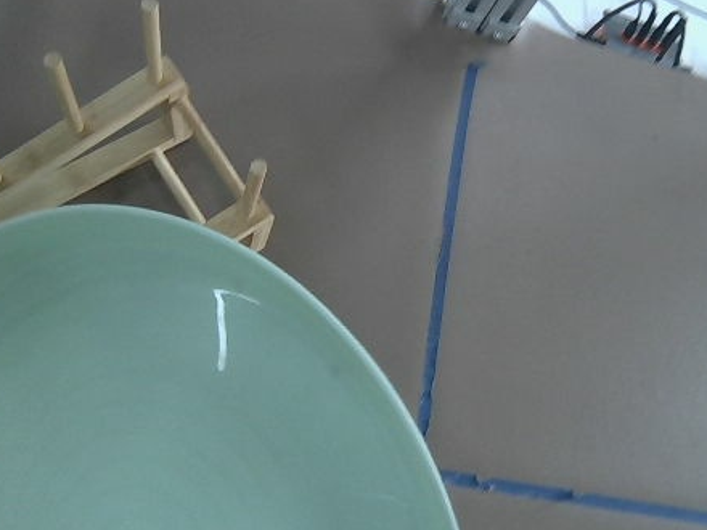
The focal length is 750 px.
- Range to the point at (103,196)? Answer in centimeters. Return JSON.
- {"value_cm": 56.3}
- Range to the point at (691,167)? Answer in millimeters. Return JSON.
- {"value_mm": 672}
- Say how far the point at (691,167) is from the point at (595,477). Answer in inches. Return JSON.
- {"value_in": 11.9}
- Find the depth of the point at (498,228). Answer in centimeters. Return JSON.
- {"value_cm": 61.6}
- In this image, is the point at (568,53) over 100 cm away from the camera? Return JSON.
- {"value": false}
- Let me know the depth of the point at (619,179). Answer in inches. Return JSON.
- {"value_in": 25.7}
